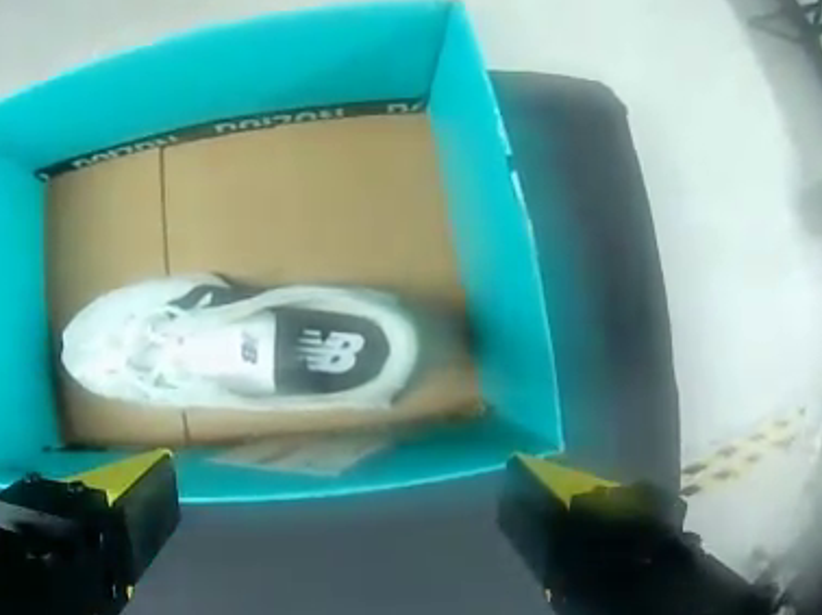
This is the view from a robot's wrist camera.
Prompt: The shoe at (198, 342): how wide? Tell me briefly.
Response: My estimate is 82 mm.

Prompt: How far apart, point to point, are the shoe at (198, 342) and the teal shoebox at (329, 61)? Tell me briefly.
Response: Somewhere around 221 mm.

